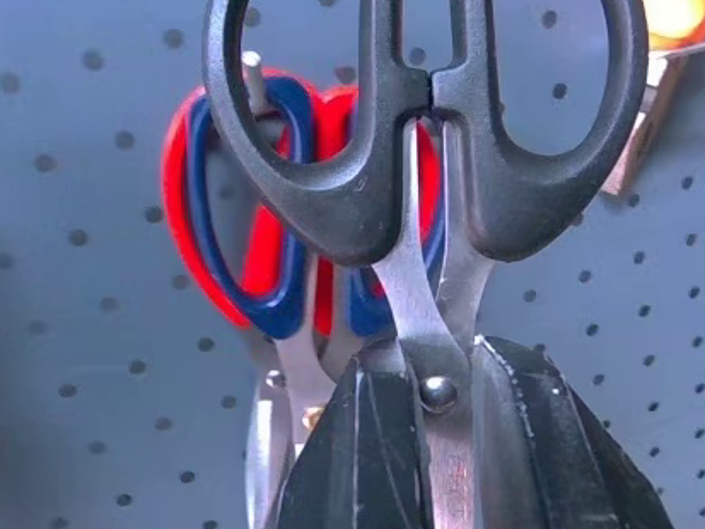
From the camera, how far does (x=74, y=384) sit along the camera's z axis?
9.78 inches

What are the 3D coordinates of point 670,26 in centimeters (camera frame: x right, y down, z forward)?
(11.2, -8.4, 23.5)

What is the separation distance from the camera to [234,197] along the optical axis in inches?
8.97

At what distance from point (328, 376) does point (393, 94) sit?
13.6cm

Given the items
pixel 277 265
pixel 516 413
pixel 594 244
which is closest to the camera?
pixel 516 413

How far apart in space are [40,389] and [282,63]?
0.146 m

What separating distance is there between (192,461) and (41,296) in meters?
0.087

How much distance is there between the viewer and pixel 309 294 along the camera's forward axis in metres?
0.216

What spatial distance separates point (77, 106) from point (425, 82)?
0.159 meters

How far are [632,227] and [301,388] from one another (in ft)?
0.516

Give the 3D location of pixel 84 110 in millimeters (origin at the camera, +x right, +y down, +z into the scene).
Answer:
(-86, -49, 222)

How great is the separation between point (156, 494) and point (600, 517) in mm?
242

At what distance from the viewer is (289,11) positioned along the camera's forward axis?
8.95 inches

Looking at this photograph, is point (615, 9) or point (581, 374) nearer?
point (615, 9)

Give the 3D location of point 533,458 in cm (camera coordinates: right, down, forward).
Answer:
(2.0, 2.1, 7.1)

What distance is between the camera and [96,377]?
250mm

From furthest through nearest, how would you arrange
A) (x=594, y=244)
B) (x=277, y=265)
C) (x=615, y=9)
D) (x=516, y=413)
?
(x=594, y=244)
(x=277, y=265)
(x=615, y=9)
(x=516, y=413)

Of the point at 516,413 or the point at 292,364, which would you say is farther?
the point at 292,364

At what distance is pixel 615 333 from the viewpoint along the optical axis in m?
0.296

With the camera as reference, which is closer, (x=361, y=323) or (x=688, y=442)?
(x=361, y=323)

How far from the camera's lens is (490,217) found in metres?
0.096

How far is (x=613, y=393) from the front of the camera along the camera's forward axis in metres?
0.309

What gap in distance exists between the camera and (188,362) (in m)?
0.254
